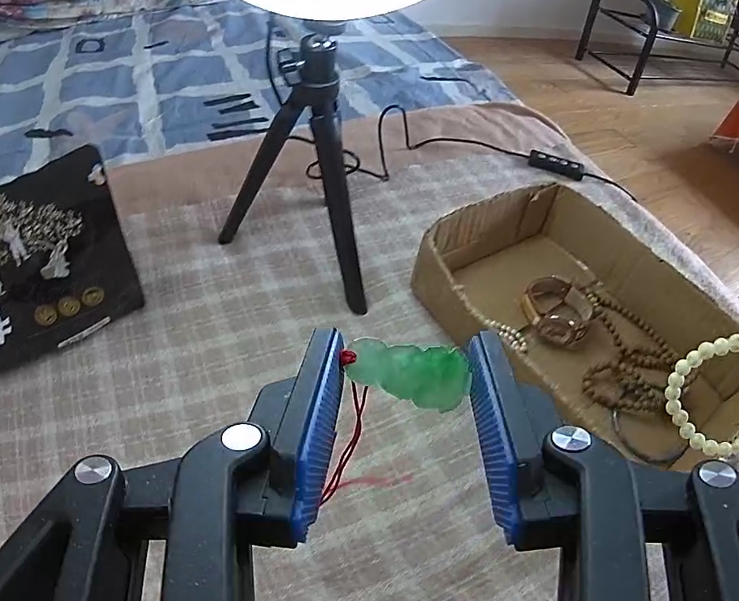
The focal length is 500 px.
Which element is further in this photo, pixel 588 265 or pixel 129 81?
pixel 129 81

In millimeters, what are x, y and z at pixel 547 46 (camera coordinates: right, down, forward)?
(754, -1060, 1816)

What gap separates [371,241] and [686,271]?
329 mm

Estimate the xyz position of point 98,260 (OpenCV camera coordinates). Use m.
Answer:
(-0.182, -0.020, 0.299)

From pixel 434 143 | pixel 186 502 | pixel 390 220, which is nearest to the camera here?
pixel 186 502

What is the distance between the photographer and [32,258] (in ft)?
0.886

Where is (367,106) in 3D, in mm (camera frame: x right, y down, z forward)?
(-5, -256, 626)

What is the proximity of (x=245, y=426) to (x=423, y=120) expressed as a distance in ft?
1.845

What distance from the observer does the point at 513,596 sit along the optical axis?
25.0cm

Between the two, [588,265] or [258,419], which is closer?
[258,419]

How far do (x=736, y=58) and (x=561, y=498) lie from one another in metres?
3.488

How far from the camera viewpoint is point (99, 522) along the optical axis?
2.48 inches

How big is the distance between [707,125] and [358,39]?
1532mm

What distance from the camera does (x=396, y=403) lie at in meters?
0.334

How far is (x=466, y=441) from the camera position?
318 millimetres

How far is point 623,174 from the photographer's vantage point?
1.197 metres

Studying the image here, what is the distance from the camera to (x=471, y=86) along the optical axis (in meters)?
0.709

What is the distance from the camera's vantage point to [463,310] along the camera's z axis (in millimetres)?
325

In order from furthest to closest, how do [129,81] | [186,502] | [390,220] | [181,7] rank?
1. [181,7]
2. [129,81]
3. [390,220]
4. [186,502]

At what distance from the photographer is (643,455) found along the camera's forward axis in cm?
30.5

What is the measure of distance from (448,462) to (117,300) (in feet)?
0.831

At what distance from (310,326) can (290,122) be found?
0.149 metres
